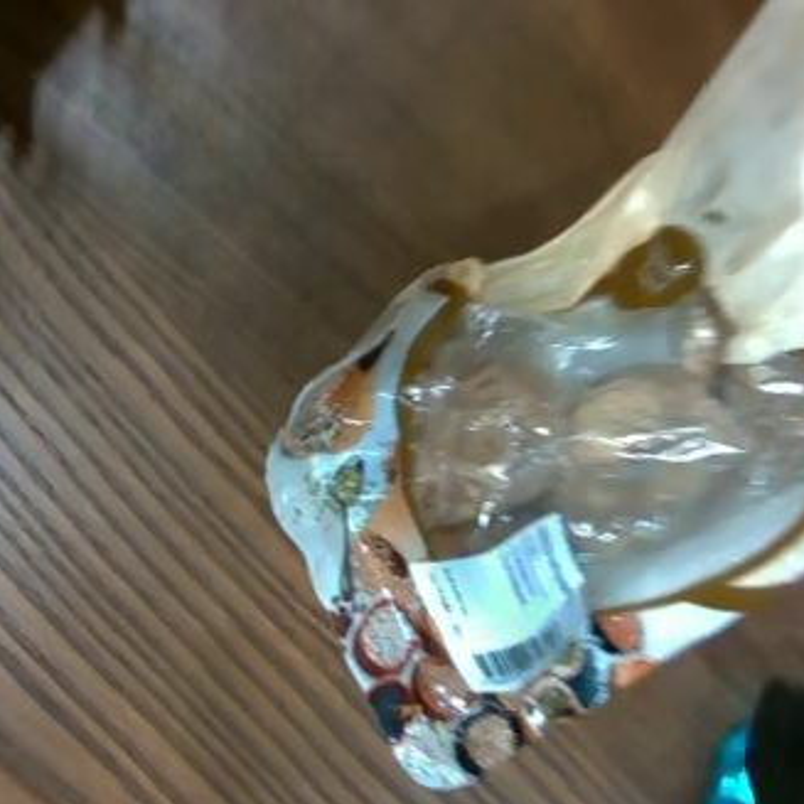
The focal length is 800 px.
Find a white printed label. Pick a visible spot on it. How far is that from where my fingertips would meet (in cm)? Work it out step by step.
Where the fingertips would meet: pixel (347, 727), depth ≈ 9.5 cm
White printed label: pixel (500, 603), depth ≈ 19.3 cm
Ahead = object depth - fingertip depth = 19.3 - 9.5 = 9.8 cm
Right of the fingertips ≈ 3.6 cm
Down from the fingertips ≈ 0.5 cm
Distance = √(ahead² + right² + down²) = √(9.8² + 3.6² + 0.5²) = 10.5 cm
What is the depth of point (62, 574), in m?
0.216
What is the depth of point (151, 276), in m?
0.205
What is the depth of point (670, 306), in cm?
18.4
